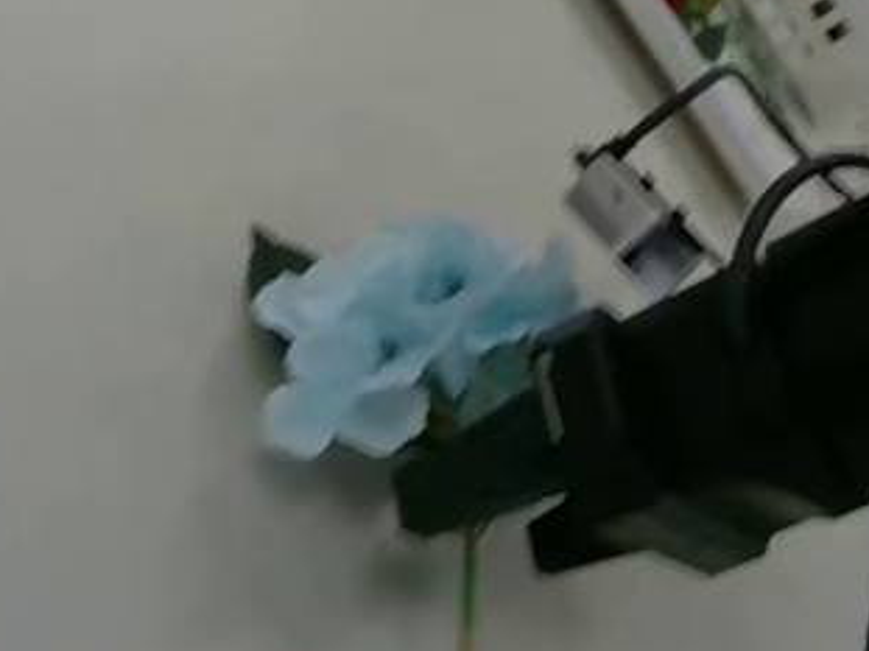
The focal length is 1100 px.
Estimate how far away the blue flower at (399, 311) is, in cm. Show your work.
Real span ≈ 6.5 cm
Edges: (369, 238), (441, 410)
Span in pixels = sqrt((441 - 369)^2 + (410 - 238)^2) = 186 px
Depth = focal length * real span / span in pixels = 1100 * 6.5 / 186 = 38.4 cm
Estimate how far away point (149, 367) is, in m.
0.348
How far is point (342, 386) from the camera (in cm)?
35.7
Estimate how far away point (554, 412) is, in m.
0.310
